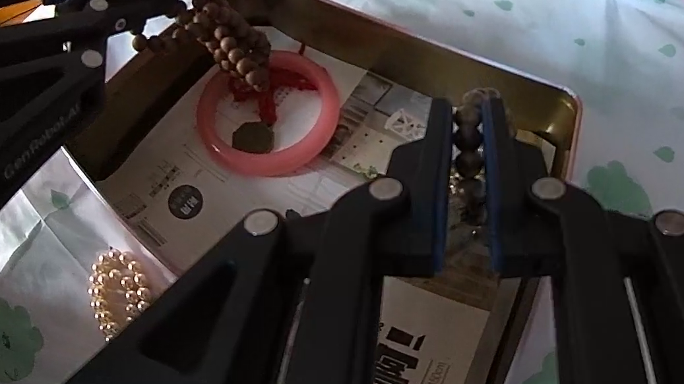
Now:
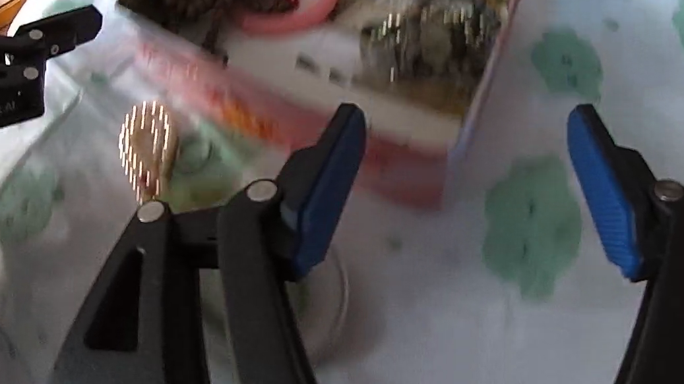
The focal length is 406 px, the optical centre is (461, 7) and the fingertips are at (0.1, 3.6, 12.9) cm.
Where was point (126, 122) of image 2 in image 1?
[94, 270]
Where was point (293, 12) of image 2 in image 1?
[281, 143]
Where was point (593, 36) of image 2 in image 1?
[644, 172]
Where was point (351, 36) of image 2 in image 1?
[355, 182]
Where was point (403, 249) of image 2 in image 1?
out of view
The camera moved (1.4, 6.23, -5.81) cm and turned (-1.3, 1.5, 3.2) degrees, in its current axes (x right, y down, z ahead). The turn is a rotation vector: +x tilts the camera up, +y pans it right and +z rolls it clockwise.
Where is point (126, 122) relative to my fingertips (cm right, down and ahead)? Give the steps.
Match in image 1: (94, 270)
Lens distortion: too large to triangulate
Depth by eye ~ 14.7 cm
Right of the camera ~ -17.0 cm
Down from the camera ~ 5.9 cm
From the fingertips = (right, down, depth) - fingertips = (-17.0, 5.9, 14.7) - (0.1, 3.6, 12.9) = (-17.1, 2.3, 1.8) cm
Between the fingers? no
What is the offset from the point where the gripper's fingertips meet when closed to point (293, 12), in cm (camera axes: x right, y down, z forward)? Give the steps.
Match in image 1: (281, 143)
Lens distortion: too large to triangulate
Depth by eye ~ 23.5 cm
Right of the camera ~ -10.4 cm
Down from the camera ~ 0.3 cm
From the fingertips = (right, down, depth) - fingertips = (-10.4, 0.3, 23.5) - (0.1, 3.6, 12.9) = (-10.5, -3.3, 10.6) cm
Between the fingers? no
